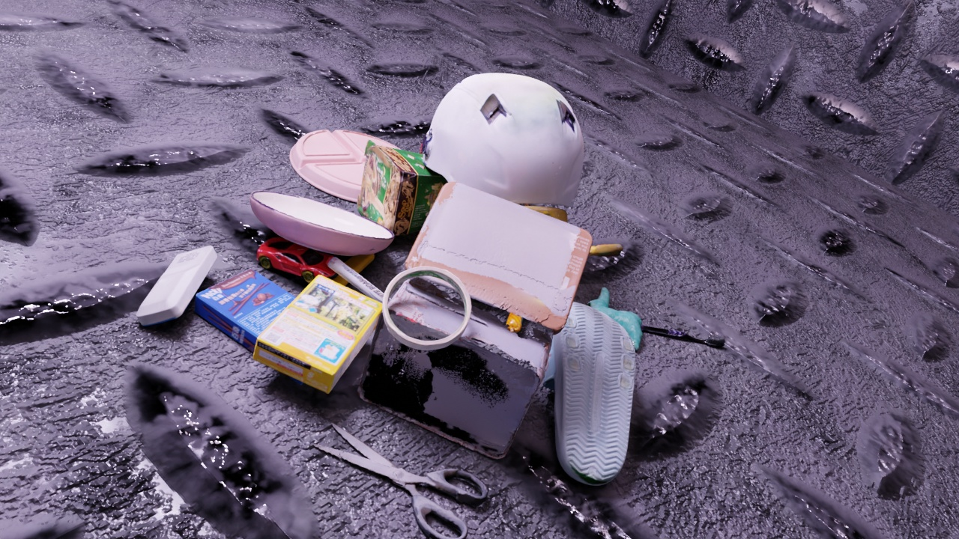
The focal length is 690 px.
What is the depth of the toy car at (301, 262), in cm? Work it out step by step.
Opposite edges: (257, 248), (336, 274)
Actual size across the line of sight: about 10.5 cm
Size in pixels = sqrt((336 - 257)^2 + (274 - 248)^2) = 83 px
Depth = focal length * actual size / size in pixels = 690 * 10.5 / 83 = 87.3 cm
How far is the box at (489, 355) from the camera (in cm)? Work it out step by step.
Opposite edges: (521, 206), (427, 430)
Actual size across the line of sight: about 25.7 cm
Size in pixels = sqrt((521 - 427)^2 + (430 - 206)^2) = 243 px
Depth = focal length * actual size / size in pixels = 690 * 25.7 / 243 = 73.0 cm
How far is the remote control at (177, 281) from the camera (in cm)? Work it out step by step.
Opposite edges: (205, 246), (149, 325)
Actual size across the line of sight: about 10.6 cm
Size in pixels = sqrt((205 - 149)^2 + (325 - 246)^2) = 97 px
Depth = focal length * actual size / size in pixels = 690 * 10.6 / 97 = 75.4 cm
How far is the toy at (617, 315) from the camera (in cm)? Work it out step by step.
Opposite edges: (589, 301), (639, 349)
Actual size across the line of sight: about 10.1 cm
Size in pixels = sqrt((639 - 589)^2 + (349 - 301)^2) = 69 px
Depth = focal length * actual size / size in pixels = 690 * 10.1 / 69 = 101.0 cm
